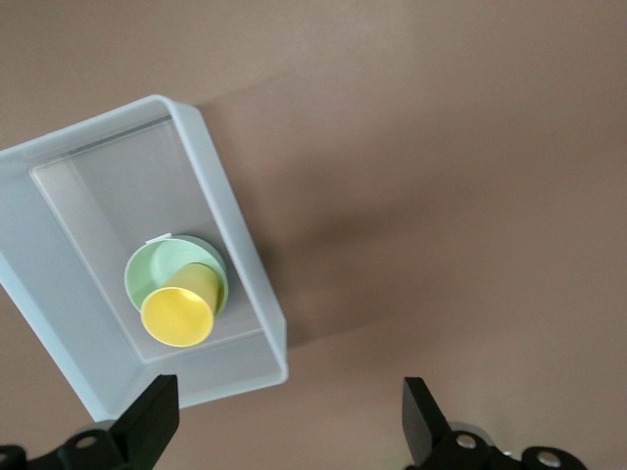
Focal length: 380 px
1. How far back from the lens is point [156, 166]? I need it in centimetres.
around 44.3 cm
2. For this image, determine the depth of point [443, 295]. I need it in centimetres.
around 50.0 cm
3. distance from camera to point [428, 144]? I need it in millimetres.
around 433 mm
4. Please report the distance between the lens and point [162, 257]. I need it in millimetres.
around 481 mm
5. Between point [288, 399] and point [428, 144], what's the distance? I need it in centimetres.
around 40.8 cm
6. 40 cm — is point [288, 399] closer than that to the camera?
no
